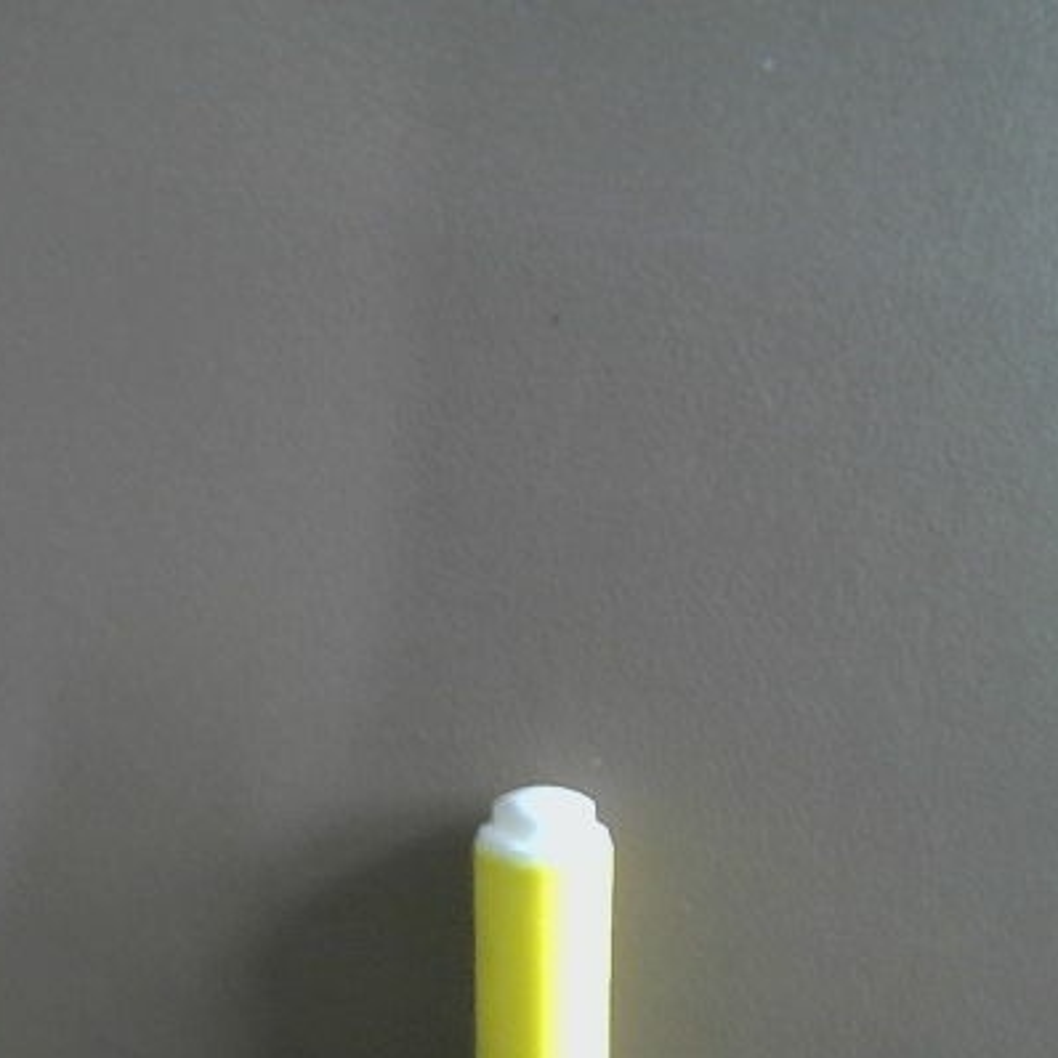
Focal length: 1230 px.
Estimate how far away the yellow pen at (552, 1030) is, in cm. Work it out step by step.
True size: about 1.6 cm
Edge pixels: (477, 1030), (607, 1030)
Apparent size = 607 - 477 = 130 px
Distance = focal length * true size / apparent size = 1230 * 1.6 / 130 = 15.1 cm
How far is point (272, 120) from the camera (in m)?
0.15
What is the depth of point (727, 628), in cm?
15.0
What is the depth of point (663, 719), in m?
0.15
